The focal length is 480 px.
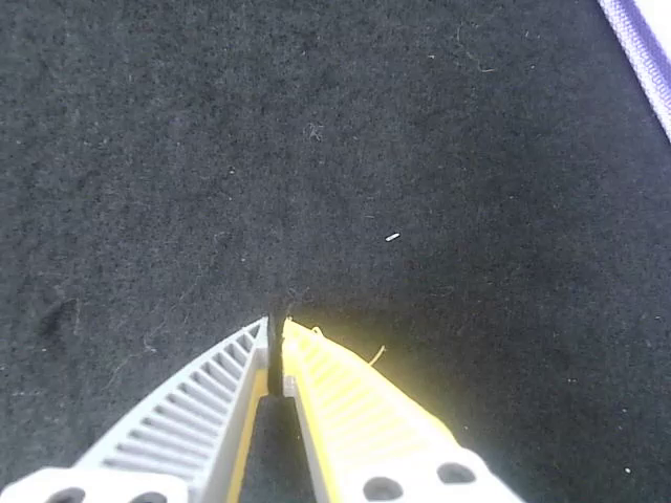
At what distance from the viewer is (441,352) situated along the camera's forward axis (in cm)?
14.5

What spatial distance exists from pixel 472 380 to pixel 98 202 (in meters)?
0.125

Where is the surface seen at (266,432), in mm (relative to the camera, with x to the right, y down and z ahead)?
(-17, 53, 137)

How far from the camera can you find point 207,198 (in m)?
0.148

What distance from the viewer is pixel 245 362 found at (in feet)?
0.362

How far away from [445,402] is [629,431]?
0.187 ft

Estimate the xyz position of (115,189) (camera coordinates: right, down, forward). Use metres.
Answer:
(-0.064, -0.017, 0.145)

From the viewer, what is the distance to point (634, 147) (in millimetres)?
157

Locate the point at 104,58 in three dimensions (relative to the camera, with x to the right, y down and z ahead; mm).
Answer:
(-69, -59, 150)

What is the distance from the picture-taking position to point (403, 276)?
0.487 feet

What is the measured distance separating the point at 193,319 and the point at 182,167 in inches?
1.85

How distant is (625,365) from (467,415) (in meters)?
0.052

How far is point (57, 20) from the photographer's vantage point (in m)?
0.151

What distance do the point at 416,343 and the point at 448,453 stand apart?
6.6 centimetres

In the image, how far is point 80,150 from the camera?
0.479ft

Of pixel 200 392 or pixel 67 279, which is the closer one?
pixel 200 392

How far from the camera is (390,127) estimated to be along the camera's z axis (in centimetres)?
15.3

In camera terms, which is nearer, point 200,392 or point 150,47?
point 200,392

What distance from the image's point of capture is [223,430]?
0.289ft

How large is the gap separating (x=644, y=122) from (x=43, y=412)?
20.8 cm
